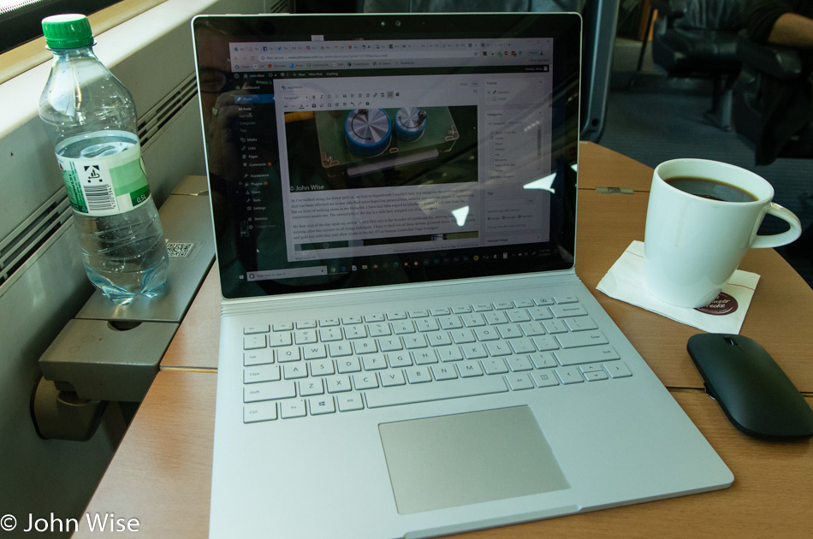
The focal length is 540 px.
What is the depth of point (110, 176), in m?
0.652
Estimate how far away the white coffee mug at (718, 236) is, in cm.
58.4
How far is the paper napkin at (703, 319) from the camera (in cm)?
63.4
